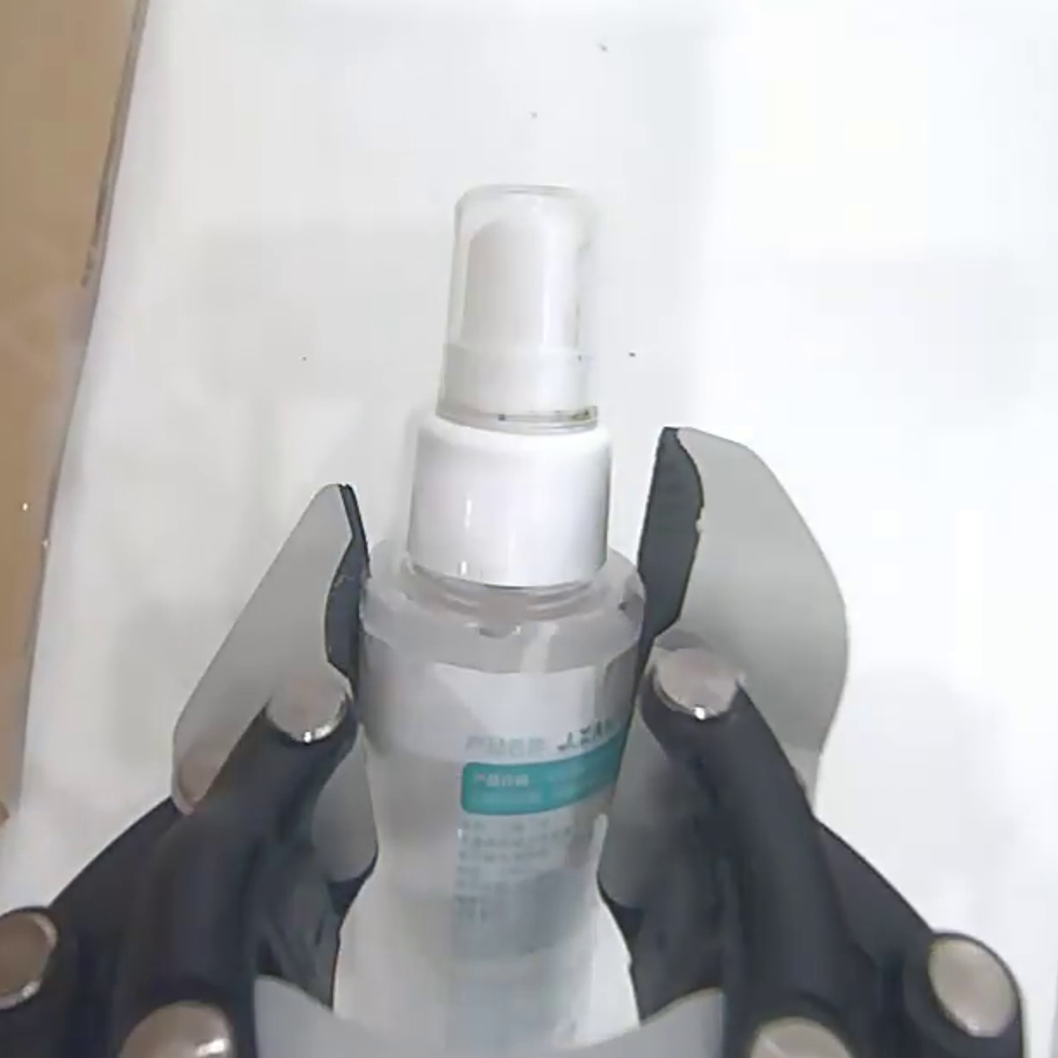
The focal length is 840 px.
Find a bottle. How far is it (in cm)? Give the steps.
Pixel: (505, 611)
Opposite edges: (365, 602), (639, 632)
Size in pixels = √((639 - 365)² + (632 - 602)²) = 276 px
Real size ≈ 3.4 cm
Distance from the camera = focal length · real size / size in pixels = 840 · 3.4 / 276 = 10.3 cm
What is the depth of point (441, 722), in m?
0.099
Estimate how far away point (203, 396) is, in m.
0.200
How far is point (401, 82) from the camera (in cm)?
20.3
